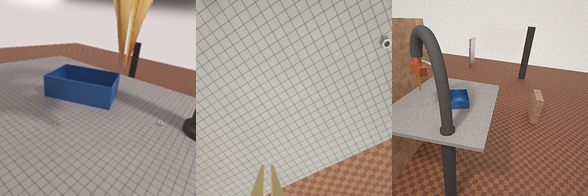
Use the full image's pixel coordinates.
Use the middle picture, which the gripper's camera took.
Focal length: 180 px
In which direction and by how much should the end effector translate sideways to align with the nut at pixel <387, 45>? right 17.6 cm
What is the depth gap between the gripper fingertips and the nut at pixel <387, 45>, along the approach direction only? 16.7 cm
